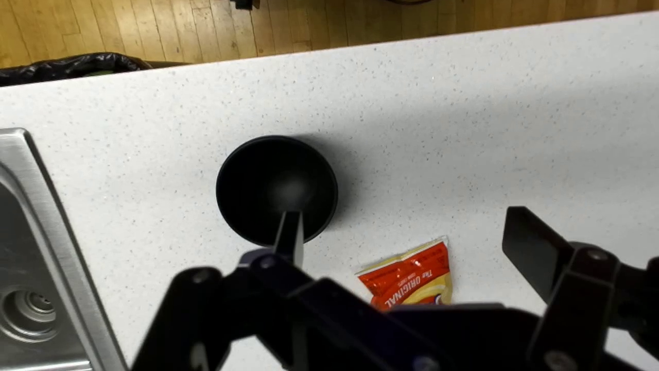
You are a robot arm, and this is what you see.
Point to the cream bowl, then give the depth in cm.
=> not visible
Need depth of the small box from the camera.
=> small box not visible
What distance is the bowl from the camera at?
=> 43.3 cm
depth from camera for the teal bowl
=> no teal bowl in this image
